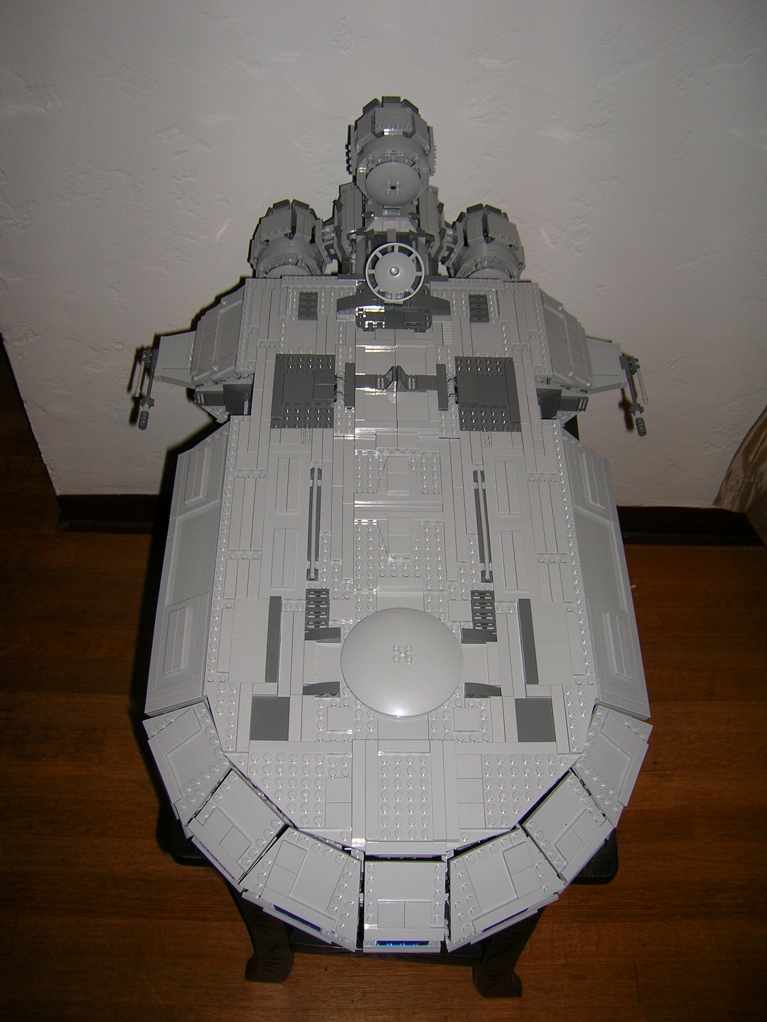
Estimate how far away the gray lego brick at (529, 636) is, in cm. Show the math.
Endpoints: (523, 598), (532, 684)
Actual size ≈ 5.8 cm
Apparent size = √((532 − 523)² + (684 − 598)²) = 86 px
Focal length ≈ 1000 px
Distance = focal length × actual size / apparent size = 1000 × 5.8 / 86 = 67.4 cm
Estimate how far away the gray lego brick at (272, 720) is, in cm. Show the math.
Endpoints: (269, 696), (269, 740)
Actual size ≈ 2.8 cm
Apparent size = 740 − 696 = 44 px
Distance = focal length × actual size / apparent size = 1000 × 2.8 / 44 = 63.6 cm
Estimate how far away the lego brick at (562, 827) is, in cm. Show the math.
Endpoints: (593, 800), (544, 854)
Actual size ≈ 4.7 cm
Apparent size = √((593 − 544)² + (854 − 800)²) = 73 px
Distance = focal length × actual size / apparent size = 1000 × 4.7 / 73 = 64.4 cm
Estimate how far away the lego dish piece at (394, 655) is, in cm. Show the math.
Endpoints: (341, 662), (462, 662)
Actual size ≈ 7.9 cm
Apparent size = 462 − 341 = 121 px
Distance = focal length × actual size / apparent size = 1000 × 7.9 / 121 = 65.3 cm
